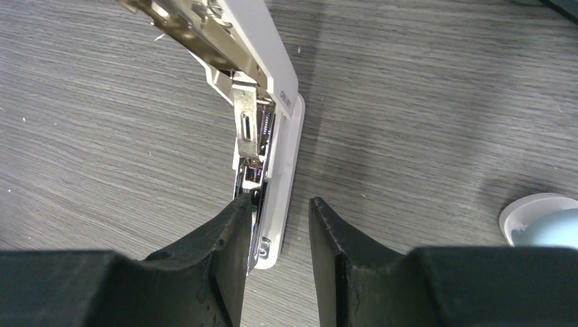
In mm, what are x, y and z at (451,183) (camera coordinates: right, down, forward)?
(79, 8, 139)

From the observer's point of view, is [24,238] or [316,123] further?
[24,238]

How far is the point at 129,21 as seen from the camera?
0.183 m

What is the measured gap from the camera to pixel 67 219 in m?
0.239

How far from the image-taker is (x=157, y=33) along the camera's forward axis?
0.178 m

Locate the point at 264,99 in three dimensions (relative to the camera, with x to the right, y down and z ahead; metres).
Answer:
(-0.009, -0.029, 0.125)

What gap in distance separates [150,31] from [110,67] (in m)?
0.041

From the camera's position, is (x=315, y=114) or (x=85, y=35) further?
(x=85, y=35)

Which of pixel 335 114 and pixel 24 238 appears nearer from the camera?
pixel 335 114

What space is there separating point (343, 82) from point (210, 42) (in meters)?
0.079

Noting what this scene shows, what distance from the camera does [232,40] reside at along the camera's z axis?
9.4 centimetres

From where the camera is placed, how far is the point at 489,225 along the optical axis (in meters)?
0.137

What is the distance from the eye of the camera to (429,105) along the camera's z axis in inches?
5.37

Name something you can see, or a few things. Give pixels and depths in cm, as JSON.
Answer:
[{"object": "stapler", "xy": [283, 157], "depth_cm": 15.7}]

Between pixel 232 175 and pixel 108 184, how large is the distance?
10.6cm

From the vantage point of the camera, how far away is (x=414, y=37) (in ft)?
0.437

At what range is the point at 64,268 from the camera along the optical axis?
3.3cm

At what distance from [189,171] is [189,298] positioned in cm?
14.5
